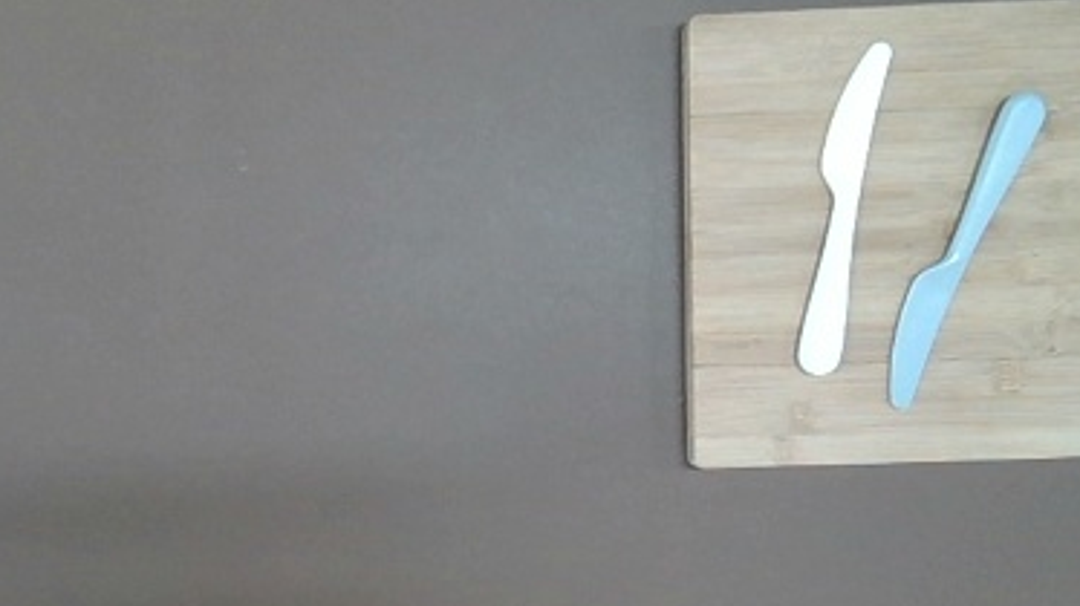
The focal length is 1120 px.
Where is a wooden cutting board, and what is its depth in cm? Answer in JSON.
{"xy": [1052, 362], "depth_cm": 58.9}
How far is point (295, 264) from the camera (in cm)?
61.1
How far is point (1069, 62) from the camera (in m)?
0.573
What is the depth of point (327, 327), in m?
0.614
